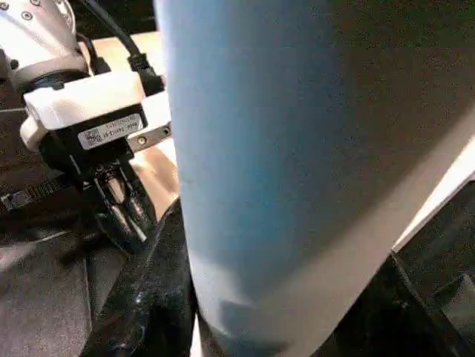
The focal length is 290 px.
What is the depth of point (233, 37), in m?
0.038
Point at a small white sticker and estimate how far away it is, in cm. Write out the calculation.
Position in the image: (102, 135)
Edge pixels: (107, 122), (113, 140)
Span in pixels = √((113 − 107)² + (140 − 122)²) = 19 px
True span ≈ 1.0 cm
Distance from the camera = focal length × true span ÷ span in pixels = 290 × 1.0 ÷ 19 = 15.3 cm
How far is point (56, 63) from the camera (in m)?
0.189
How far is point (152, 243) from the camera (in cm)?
7.5
